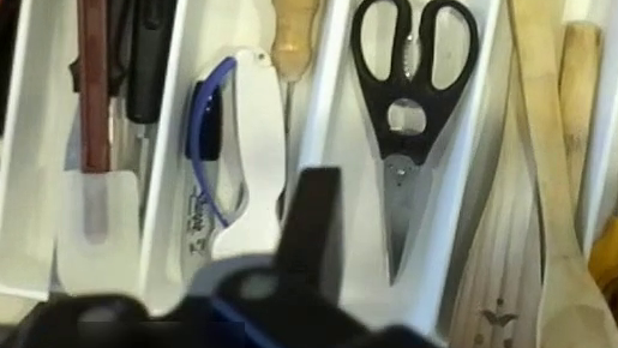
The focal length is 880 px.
how far is it point (430, 43) to point (12, 109)
(Unit: m) Number only.
Answer: 0.263
From the camera's viewpoint, is point (395, 329) closer in than point (75, 237)? (Y/N)
Answer: Y
Tell me the distance from the viewpoint to point (124, 258). (Unit: m) Number only.
Answer: 0.586
What distance is point (12, 109) from the camera at? (Unit: m) Number only.
Answer: 0.566
What's the camera depth reading for point (430, 43)? (Unit: m) Number only.
Answer: 0.559
I need to know: is point (147, 285) over 1 meter from the camera? (Y/N)
Answer: N
